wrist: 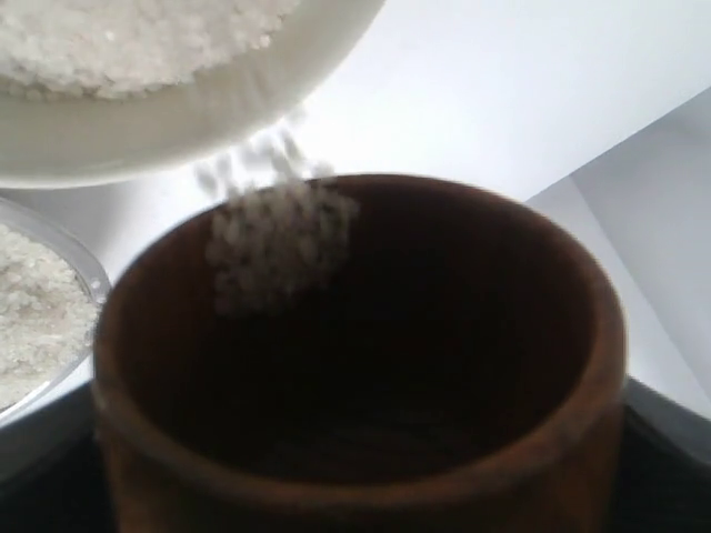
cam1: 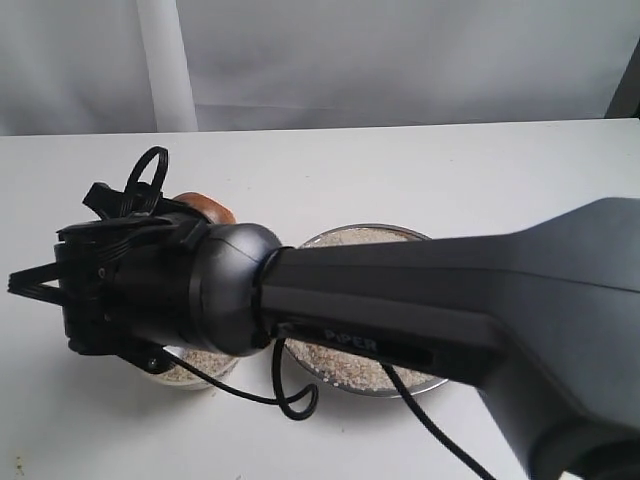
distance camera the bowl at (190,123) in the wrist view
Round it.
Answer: 14 centimetres
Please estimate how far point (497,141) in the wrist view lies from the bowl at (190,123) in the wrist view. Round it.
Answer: 26 centimetres
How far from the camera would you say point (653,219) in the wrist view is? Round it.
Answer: 52 centimetres
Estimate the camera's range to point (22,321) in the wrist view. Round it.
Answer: 21 centimetres
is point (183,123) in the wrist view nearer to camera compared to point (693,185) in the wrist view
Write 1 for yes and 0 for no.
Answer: 1
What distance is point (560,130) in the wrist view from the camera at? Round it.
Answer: 40 centimetres
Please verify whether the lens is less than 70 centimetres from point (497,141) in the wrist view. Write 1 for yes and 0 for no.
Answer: 1
